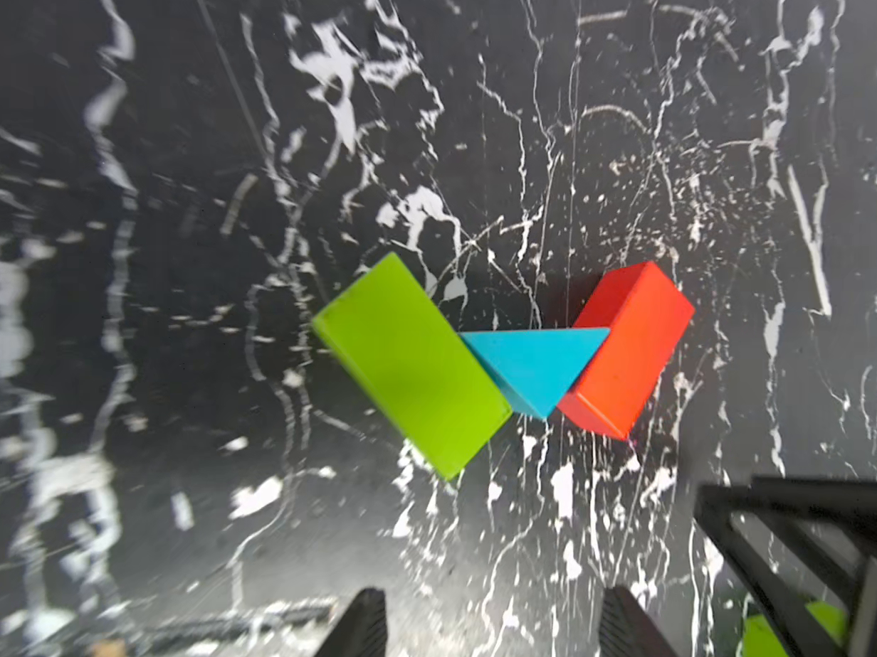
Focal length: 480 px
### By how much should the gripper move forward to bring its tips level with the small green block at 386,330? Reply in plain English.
Close to 6.1 cm.

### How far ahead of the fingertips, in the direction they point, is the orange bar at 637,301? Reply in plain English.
Close to 9.8 cm.

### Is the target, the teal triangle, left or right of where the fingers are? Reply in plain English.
My answer: right.

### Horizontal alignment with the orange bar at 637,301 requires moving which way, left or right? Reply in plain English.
Going by the photo, right.

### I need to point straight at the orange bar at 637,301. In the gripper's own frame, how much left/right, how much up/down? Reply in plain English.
Move the gripper 5.1 cm right and 2.3 cm up.

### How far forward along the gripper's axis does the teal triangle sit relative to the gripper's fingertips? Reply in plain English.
Close to 7.3 cm.

